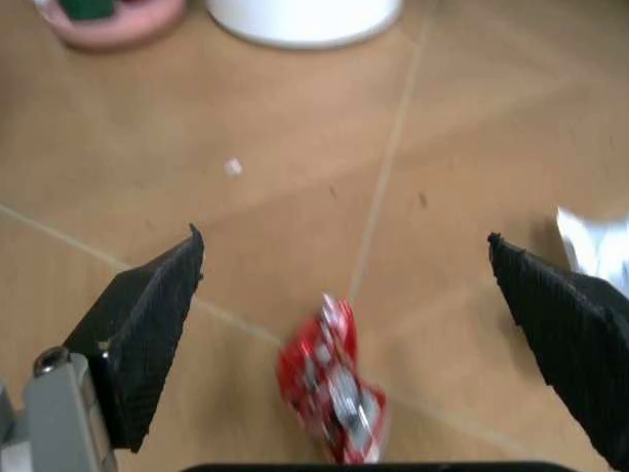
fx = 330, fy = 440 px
Operator: How far does the surface at (588,52) lie from the point of view of this shot?
Robot: It's roughly 46.5 cm from the lens.
Operator: Compute the norm of the vector from the surface at (588,52) to the surface at (108,238).
Robot: It's about 62.1 cm.
Operator: In three-dimensional space, how far apart are the surface at (431,396) and the surface at (152,204)?
Robot: Around 27.5 cm, point to point.
Operator: i need the depth for the surface at (152,204)
Robot: The surface at (152,204) sits about 31.8 cm away.
Operator: What's the 3D distance the surface at (328,90) to the surface at (268,57)?
Robot: Around 10.3 cm.
